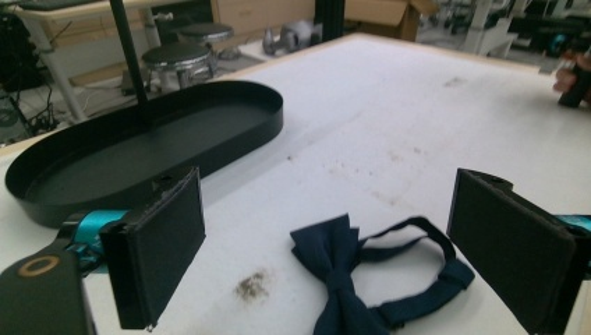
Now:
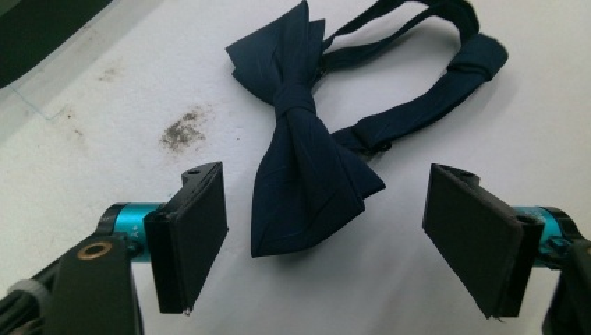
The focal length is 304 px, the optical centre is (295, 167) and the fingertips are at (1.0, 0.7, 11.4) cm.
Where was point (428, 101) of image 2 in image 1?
[427, 297]
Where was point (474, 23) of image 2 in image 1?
[452, 249]
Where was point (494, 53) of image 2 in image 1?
[465, 272]
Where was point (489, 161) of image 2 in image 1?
out of view
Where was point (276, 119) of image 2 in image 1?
[328, 293]
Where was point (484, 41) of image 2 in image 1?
[459, 263]
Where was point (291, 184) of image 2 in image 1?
out of view
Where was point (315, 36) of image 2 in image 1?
[353, 238]
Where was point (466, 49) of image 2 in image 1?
[448, 266]
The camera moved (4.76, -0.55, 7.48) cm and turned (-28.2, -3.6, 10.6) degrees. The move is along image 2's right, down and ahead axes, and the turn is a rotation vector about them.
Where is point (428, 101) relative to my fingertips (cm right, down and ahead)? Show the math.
In image 1: (427, 297)
Lens distortion: small, but there's too little parallax to triangulate reliably
Depth by eye ~ 13.0 cm
Right of the camera = (x - centre x) * depth / focal length = (428 - 295) * 13.0 / 304 = 5.7 cm
Down from the camera = (y - centre y) * depth / focal length = (101 - 167) * 13.0 / 304 = -2.8 cm
Offset = (right, down, depth) - fingertips = (5.7, -2.8, 13.0) - (1.0, 0.7, 11.4) = (4.7, -3.5, 1.6) cm
Between the fingers? no
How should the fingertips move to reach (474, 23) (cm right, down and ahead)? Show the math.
In image 1: (452, 249)
Lens distortion: small
Without the rotation = (452, 249) rotated by (28.2, 3.6, -10.6) degrees = (478, 63)
Parallax in y = 63 - 23 = 40 px
Pixels from centre = 63 - 167 = -104 px
Depth = (focal length * move down - pixels from centre * move ahead) / parallax = (304 * (-0.55) - (-104) * 7.48) / 40 = (-167.2 - (-777.92)) / 40 = 610.72 / 40 = 15.3 cm
Right of the camera ~ 9.1 cm
Down from the camera ~ -7.4 cm
Offset = (right, down, depth) - fingertips = (9.1, -7.4, 15.3) - (1.0, 0.7, 11.4) = (8.1, -8.1, 3.9) cm
Between the fingers? no
